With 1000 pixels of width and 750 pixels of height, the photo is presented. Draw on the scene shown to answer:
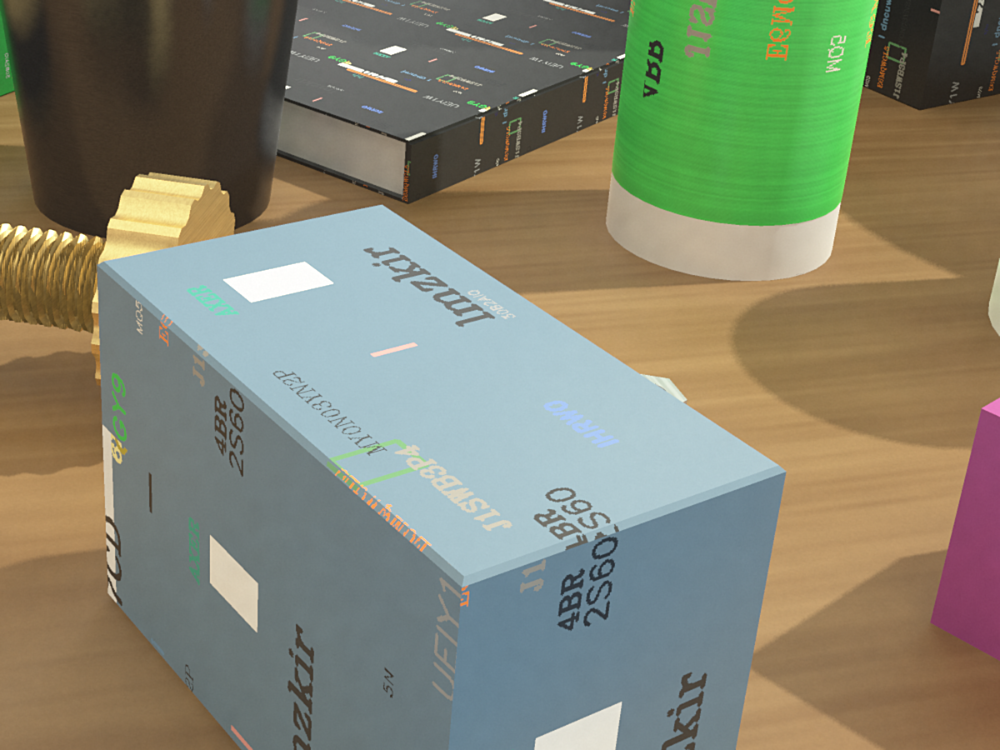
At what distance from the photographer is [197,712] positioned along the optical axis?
0.276 metres

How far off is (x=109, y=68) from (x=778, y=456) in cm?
17.6

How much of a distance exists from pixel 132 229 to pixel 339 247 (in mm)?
65

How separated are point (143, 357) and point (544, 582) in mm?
84

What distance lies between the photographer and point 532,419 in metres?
0.237

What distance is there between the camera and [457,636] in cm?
20.6

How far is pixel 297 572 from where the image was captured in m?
0.237

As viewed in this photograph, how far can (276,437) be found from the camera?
0.233 meters

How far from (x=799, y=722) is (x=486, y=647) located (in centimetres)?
9.4

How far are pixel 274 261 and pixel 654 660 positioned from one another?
90mm

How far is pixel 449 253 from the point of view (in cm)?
28.3

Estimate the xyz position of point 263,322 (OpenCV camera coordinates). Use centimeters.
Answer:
(-3.5, -0.8, 25.6)

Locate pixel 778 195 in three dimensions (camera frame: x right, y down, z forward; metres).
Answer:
(0.068, -0.044, 0.427)

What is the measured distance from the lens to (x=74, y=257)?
34.7 centimetres

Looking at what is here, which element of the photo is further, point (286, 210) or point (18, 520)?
point (286, 210)

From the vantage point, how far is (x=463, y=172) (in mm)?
479

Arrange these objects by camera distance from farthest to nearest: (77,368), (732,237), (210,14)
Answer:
1. (732,237)
2. (210,14)
3. (77,368)

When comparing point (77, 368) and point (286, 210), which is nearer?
point (77, 368)

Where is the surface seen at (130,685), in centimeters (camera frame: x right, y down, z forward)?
(-5.9, 5.0, 28.0)

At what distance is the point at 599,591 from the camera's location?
0.219 meters

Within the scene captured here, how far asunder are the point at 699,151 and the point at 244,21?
0.369 ft

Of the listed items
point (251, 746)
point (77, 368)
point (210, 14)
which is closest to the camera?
point (251, 746)
